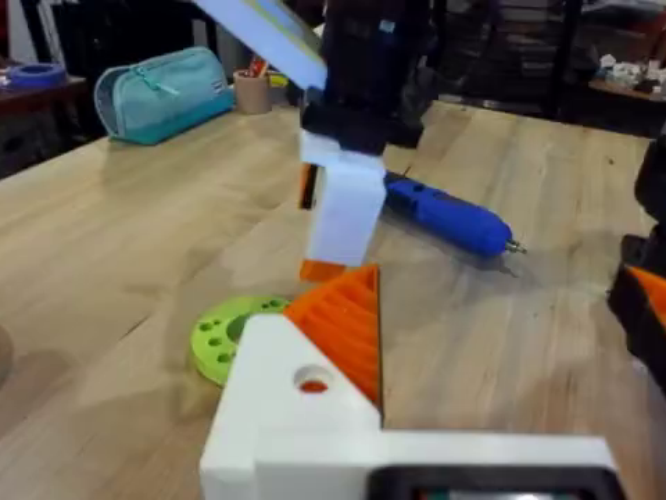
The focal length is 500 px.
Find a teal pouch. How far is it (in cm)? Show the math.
Position in the image: (161, 90)
Endpoints: (99, 115), (225, 81)
Apparent size = sqrt((225 - 99)**2 + (115 - 81)**2) = 131 px
Physical size ~ 20.6 cm
Distance = focal length * physical size / apparent size = 500 * 20.6 / 131 = 78.6 cm
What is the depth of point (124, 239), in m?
0.52
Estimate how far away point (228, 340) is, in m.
0.38
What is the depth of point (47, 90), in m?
1.41
